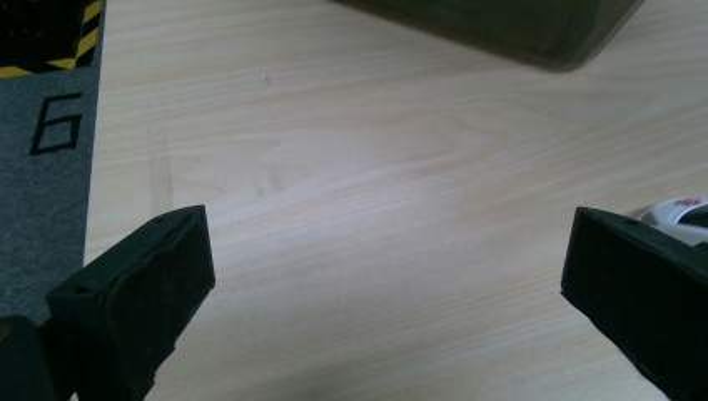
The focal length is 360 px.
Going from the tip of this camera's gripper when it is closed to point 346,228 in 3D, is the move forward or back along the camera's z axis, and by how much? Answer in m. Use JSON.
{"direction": "forward", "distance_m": 0.045}

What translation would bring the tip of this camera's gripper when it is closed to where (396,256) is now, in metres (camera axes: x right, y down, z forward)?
(0.008, 0.016, 0.039)

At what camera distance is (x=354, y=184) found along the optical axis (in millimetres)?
170

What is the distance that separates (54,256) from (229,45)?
0.839 metres

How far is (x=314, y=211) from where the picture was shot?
0.532 ft

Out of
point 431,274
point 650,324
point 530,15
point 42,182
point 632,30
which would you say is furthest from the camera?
point 42,182

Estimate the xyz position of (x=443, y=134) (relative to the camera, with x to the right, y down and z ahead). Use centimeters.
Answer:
(4.6, -3.4, 18.7)

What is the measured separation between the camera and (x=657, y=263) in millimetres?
66

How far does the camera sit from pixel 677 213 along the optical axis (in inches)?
6.18

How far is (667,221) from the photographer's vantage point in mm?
158

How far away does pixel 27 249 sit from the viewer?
2.583 feet

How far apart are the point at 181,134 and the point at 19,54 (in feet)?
4.446

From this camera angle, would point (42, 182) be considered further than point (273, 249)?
Yes

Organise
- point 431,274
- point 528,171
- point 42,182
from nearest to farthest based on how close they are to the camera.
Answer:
point 431,274
point 528,171
point 42,182

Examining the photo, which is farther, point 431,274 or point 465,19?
point 465,19

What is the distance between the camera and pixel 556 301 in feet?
0.475

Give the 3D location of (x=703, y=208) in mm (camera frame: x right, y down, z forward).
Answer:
(152, 3, 157)

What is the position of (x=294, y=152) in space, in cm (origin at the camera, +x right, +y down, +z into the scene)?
(-2.9, -2.3, 17.8)

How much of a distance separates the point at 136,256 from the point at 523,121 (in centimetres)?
19.0

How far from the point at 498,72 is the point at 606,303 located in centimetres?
16.9

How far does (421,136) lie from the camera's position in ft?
0.608

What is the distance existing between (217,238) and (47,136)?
1091mm

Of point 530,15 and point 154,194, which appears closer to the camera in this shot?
point 154,194

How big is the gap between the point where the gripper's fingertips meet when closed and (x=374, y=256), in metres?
0.042

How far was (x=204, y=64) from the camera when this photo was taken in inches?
8.19

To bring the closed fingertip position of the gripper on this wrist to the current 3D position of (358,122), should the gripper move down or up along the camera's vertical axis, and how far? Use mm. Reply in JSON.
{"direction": "up", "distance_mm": 48}

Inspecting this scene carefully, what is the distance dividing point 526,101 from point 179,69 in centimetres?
19.7
